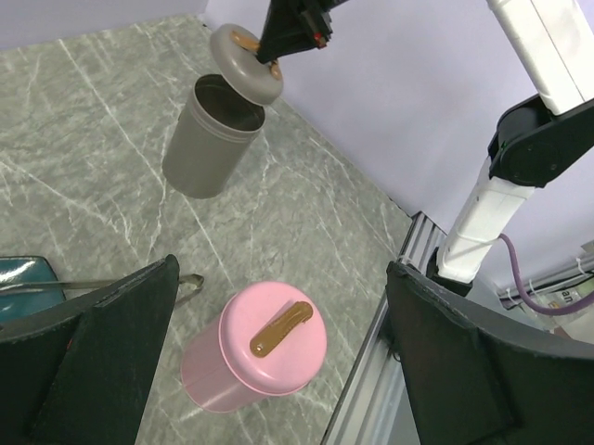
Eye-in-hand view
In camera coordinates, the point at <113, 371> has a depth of 9.8 centimetres.
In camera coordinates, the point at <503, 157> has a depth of 39.8 centimetres.
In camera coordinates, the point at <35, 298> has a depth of 37.5 centimetres.
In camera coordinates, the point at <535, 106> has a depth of 41.5 centimetres.
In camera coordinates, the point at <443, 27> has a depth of 66.4 centimetres.
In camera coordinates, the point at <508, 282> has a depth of 88.2 centimetres.
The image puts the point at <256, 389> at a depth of 32.3 centimetres.
